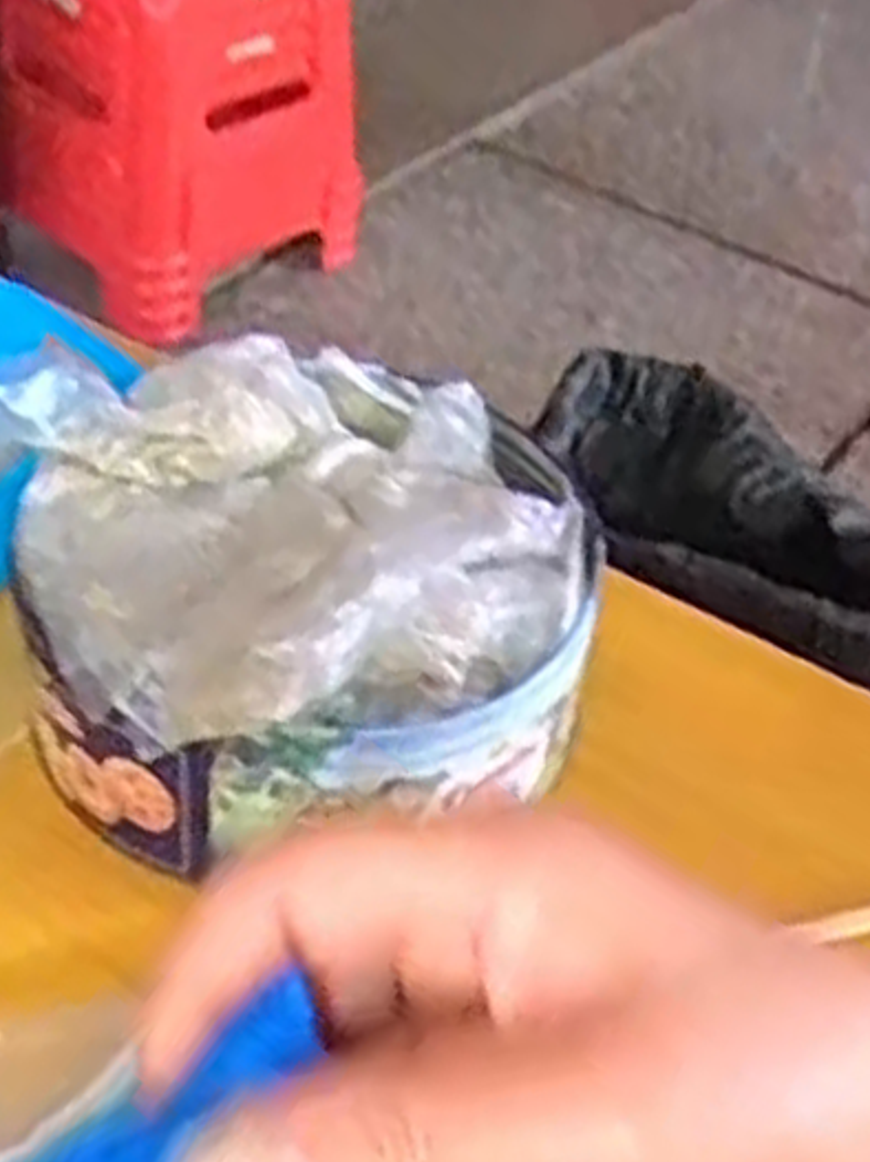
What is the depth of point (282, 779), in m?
0.502
